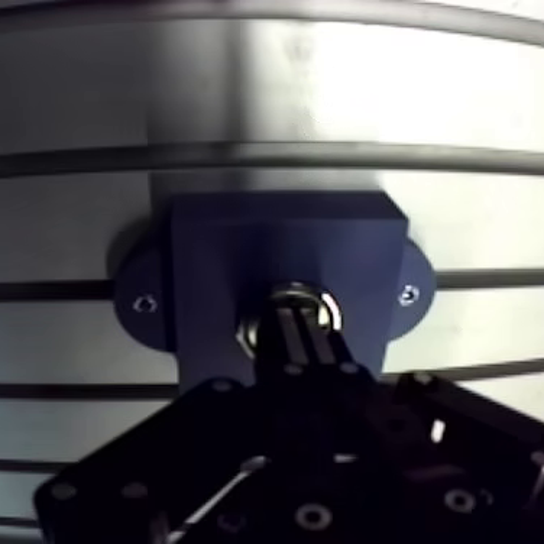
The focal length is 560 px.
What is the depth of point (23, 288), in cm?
20.8
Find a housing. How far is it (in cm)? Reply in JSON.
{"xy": [214, 253], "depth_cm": 17.1}
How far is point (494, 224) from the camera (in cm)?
19.2
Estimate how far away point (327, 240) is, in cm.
17.0
